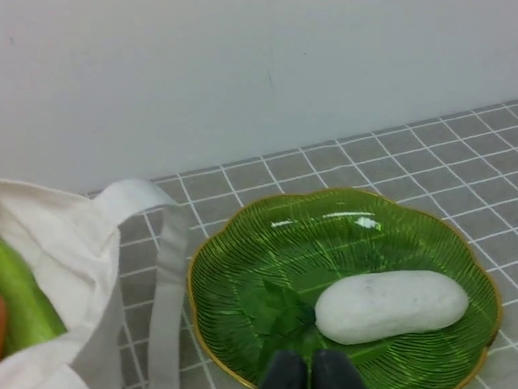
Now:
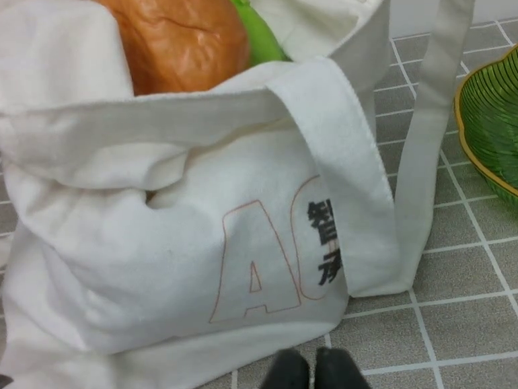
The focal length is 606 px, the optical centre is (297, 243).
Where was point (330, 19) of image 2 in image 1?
[75, 268]
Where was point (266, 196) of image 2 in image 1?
out of view
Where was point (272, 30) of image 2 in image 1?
[24, 262]
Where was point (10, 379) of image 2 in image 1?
out of view
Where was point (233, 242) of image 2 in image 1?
out of view
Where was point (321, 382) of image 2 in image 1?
on the gripper
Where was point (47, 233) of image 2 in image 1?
out of view
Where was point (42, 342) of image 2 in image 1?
out of view
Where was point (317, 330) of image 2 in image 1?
out of view
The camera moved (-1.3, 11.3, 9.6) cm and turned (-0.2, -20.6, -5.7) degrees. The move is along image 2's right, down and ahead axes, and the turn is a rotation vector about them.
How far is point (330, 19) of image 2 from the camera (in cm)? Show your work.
In image 1: (75, 268)
Lens distortion: small
With the camera's turn undone = (75, 268) rotated by (0.2, 20.6, 5.7) degrees = (301, 254)
Parallax in y = 254 - 19 = 235 px
Pixels from centre = 254 - 243 = 11 px
Depth = (focal length · move down - pixels from centre · move ahead) / parallax = (606 · 11.3 - 11 · 9.6) / 235 = (6847.8 - 105.6) / 235 = 6742.2 / 235 = 28.7 cm
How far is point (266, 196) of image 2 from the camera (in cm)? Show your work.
In image 1: out of view, so can't triangulate
Depth ≈ 22.3 cm
